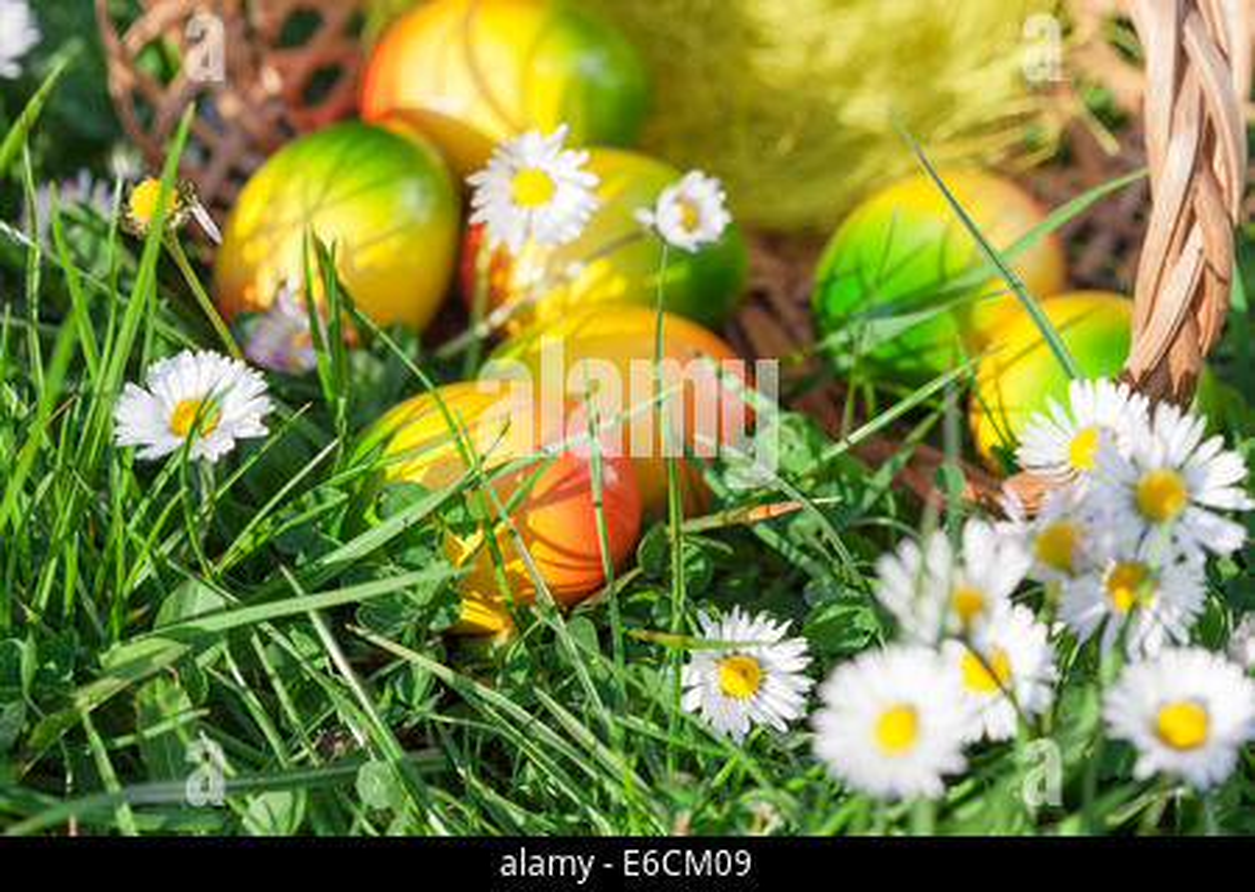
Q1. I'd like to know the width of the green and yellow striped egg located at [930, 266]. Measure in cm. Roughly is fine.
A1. 4 cm wide.

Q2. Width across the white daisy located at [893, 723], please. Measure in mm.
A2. Approximately 21 mm.

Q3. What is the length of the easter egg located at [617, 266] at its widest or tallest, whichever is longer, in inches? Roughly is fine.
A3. close to 2 in

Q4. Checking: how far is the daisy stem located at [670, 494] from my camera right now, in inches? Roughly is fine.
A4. Close to 12 in.

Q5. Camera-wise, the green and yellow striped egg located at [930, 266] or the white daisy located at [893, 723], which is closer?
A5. That's the white daisy.

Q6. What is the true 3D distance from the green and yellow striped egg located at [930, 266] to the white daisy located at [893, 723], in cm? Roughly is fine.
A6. Straight line: 15 cm.

